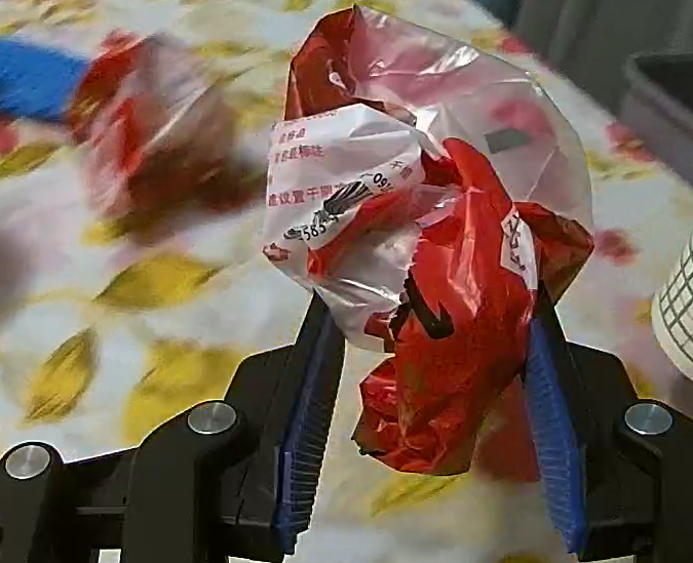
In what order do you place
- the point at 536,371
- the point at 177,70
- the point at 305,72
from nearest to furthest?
the point at 536,371, the point at 305,72, the point at 177,70

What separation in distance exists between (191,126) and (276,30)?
0.208 metres

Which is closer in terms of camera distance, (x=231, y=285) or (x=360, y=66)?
(x=360, y=66)

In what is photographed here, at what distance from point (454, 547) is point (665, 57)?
0.405 meters

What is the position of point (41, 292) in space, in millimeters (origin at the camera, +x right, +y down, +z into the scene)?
(-133, 11, 253)

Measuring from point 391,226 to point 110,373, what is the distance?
165 mm

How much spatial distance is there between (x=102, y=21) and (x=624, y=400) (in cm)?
45.4

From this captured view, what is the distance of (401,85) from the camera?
0.439 feet

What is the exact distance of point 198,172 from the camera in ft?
0.950

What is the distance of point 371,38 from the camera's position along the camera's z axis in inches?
5.46

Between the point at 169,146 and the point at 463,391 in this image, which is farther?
the point at 169,146

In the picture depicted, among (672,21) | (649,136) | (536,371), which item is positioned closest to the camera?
(536,371)

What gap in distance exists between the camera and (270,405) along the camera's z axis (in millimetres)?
91

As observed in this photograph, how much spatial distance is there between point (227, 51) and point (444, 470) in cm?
36.3

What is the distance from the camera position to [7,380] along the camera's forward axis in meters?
0.222

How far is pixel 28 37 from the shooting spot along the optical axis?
39.1 centimetres

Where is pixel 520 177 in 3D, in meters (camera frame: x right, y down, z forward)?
(0.035, -0.021, 0.123)

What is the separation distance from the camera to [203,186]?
0.313 metres

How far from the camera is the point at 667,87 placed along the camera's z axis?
1.463 feet

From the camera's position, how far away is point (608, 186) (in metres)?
0.363

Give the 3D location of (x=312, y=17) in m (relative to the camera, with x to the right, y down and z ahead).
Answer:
(-0.030, -0.205, 0.461)

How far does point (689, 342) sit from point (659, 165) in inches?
9.78

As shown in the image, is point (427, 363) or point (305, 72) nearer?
point (427, 363)
